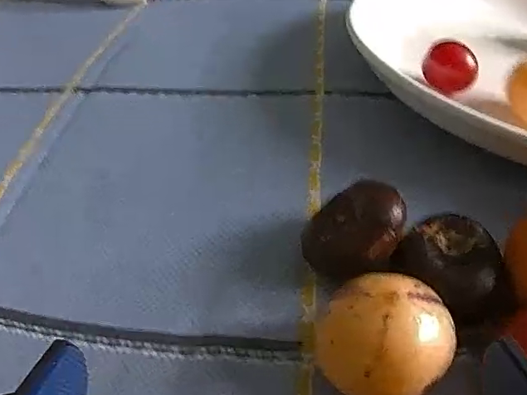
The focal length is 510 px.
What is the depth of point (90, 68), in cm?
32.5
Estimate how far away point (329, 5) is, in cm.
40.4
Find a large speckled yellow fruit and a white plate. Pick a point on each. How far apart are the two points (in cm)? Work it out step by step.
Large speckled yellow fruit: at (387, 338), depth ≈ 14.1 cm
White plate: at (400, 17), depth ≈ 34.4 cm
Offset across the image ≈ 18.0 cm
Depth offset = 34.4 − 14.1 = 20.3 cm
Distance = √(offset across the image² + depth offset²) = √(18.0² + 20.3²) = 27.1 cm
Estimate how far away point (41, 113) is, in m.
0.28
